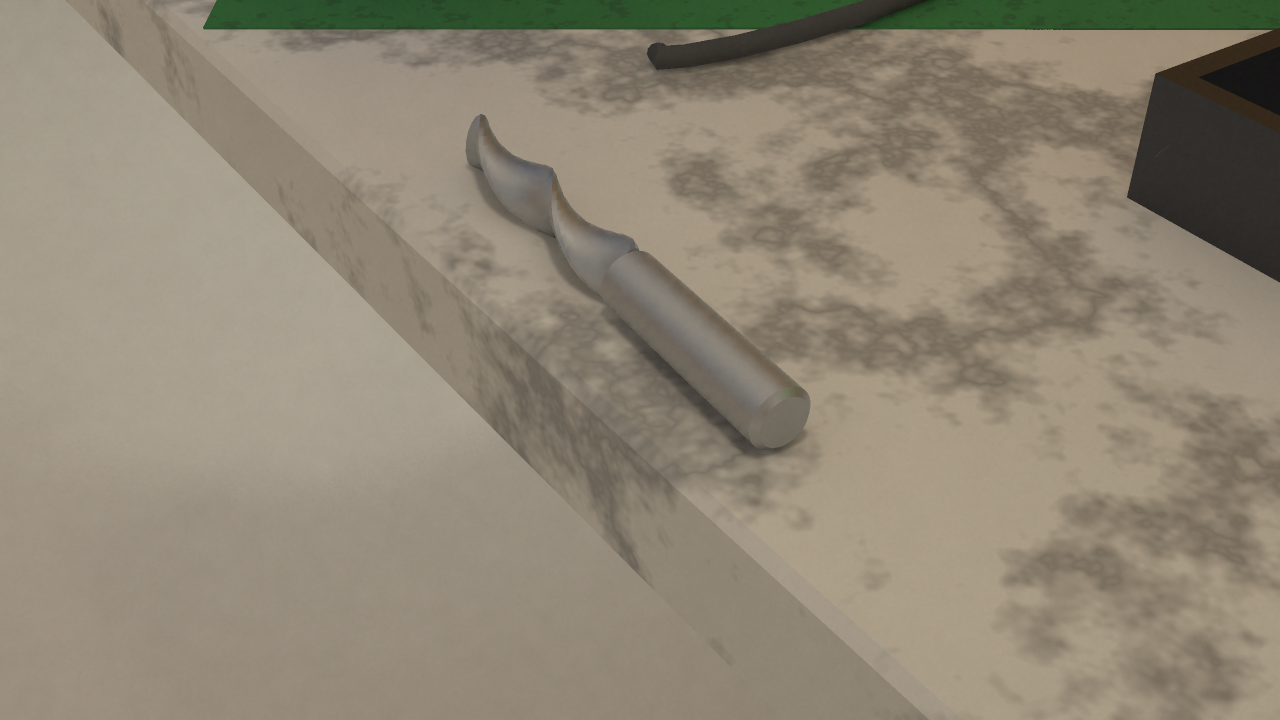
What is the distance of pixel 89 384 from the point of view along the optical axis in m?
1.35

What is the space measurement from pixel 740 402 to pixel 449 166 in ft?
0.33

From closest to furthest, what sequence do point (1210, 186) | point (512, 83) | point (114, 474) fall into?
point (1210, 186)
point (512, 83)
point (114, 474)

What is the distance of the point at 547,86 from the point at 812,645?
158 millimetres

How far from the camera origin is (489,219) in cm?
28.1

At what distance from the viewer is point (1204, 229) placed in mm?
276

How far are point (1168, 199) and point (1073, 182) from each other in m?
0.02

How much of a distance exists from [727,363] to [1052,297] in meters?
0.07

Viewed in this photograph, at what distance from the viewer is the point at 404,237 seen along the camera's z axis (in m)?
0.28

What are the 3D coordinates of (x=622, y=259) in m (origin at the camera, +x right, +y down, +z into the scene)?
(-0.003, -0.017, 0.251)

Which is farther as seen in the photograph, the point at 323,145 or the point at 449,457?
the point at 449,457

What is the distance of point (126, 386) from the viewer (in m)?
1.35

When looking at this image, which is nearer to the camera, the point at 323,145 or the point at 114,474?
the point at 323,145

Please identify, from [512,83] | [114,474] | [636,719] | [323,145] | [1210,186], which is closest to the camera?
[1210,186]

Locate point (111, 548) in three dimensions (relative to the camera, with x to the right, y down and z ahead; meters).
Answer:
(-0.411, 0.147, 1.183)

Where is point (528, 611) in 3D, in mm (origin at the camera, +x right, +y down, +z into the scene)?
(-83, 187, 1132)

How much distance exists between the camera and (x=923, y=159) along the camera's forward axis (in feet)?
0.98

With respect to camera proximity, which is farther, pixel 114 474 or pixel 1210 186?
pixel 114 474

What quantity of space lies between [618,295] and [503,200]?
0.136 ft

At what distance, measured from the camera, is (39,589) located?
1147 millimetres

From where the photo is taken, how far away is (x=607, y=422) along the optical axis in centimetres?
23.7

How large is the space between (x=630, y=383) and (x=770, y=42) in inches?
4.78

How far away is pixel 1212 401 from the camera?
239 millimetres
